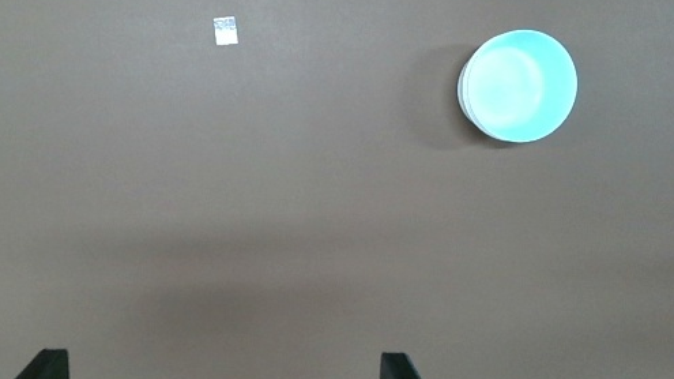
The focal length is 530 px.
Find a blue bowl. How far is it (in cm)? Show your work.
Location: (518, 82)
Endpoints: (478, 127), (560, 45)
Apparent span = √((560 - 478)² + (127 - 45)²) = 116 px
True span ≈ 12.6 cm
Distance from the camera = focal length × true span / apparent span = 530 × 12.6 / 116 = 57.6 cm
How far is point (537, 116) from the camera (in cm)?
59.8
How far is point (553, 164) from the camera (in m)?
0.625
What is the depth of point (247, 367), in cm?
64.2
